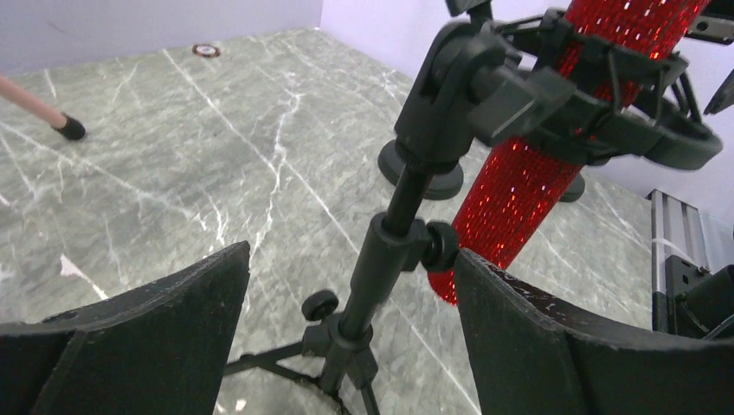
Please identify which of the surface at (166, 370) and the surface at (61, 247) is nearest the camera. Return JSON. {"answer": "surface at (166, 370)"}
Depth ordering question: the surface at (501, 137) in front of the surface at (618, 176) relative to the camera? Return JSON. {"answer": true}
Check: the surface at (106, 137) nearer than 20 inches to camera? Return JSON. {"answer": true}
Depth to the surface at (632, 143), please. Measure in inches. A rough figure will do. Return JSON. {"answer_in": 5}
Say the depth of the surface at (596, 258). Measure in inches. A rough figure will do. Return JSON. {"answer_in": 17}
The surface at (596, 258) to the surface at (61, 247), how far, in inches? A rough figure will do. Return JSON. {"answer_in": 21}
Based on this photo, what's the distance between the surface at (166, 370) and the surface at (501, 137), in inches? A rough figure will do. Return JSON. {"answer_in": 4}
